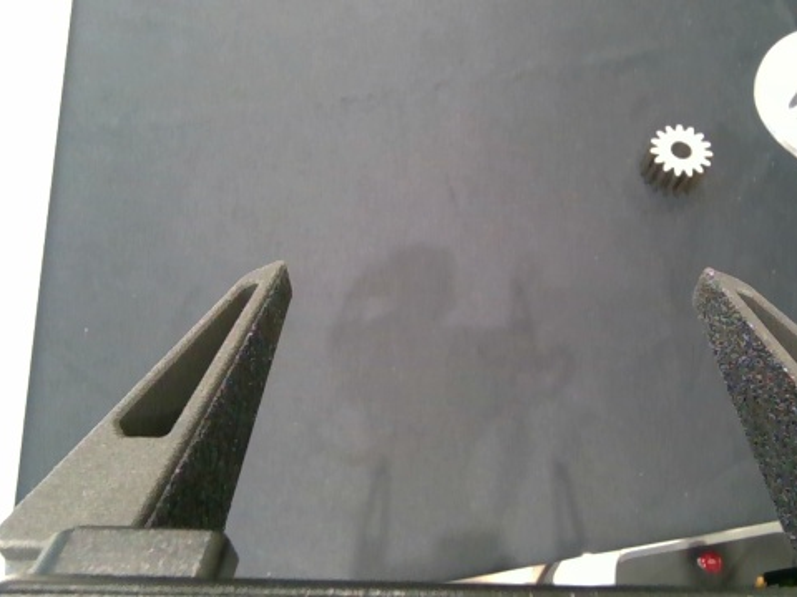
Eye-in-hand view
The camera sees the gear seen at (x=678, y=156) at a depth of 38.3 cm.
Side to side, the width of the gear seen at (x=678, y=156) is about 4.0 cm.
